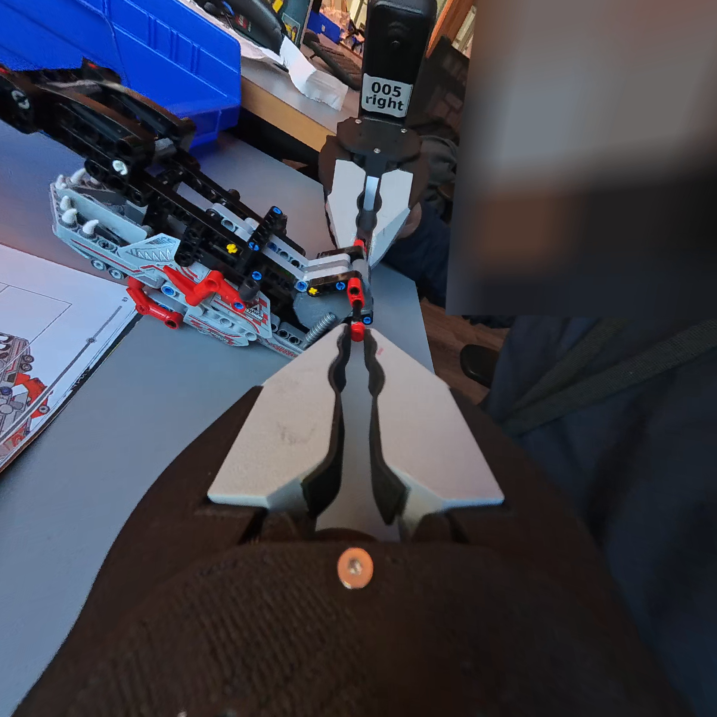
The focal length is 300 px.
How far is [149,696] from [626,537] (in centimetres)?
24.6

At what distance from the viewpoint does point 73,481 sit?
123mm

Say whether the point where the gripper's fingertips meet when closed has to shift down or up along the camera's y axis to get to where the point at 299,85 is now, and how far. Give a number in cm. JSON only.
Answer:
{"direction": "up", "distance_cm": 41.4}

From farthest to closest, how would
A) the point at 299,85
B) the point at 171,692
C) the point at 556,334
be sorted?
the point at 299,85
the point at 556,334
the point at 171,692

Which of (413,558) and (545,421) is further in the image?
(545,421)

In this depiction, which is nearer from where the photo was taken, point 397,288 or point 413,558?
point 413,558

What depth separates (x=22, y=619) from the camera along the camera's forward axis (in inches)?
3.81

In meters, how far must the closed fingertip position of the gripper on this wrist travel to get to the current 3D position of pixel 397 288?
0.23

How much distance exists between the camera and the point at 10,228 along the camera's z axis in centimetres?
18.1

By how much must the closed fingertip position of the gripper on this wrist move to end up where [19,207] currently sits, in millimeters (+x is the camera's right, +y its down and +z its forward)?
(-217, -81, 40)

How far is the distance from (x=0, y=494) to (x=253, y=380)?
4.36 inches

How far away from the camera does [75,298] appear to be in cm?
17.2

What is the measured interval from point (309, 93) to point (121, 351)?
1.752 ft

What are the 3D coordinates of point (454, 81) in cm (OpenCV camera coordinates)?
(36.3, -104.8, 114.0)

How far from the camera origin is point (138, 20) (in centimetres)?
32.9

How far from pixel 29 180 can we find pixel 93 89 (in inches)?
5.95

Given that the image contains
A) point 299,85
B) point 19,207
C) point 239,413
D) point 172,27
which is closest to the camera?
point 239,413

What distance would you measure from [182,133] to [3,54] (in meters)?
0.21

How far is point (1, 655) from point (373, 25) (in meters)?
0.35

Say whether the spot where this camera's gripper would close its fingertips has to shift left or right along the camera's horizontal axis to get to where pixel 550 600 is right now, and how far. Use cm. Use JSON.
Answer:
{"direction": "right", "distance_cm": 3.0}

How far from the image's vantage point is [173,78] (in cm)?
35.7

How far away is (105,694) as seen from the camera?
0.125 ft

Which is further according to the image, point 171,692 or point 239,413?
point 239,413

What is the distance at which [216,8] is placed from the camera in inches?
21.20

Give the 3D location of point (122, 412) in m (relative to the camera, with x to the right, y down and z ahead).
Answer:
(-0.116, 0.027, 0.147)

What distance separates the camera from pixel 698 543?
156 millimetres

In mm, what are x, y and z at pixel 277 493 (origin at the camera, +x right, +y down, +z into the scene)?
(-17, 29, 65)
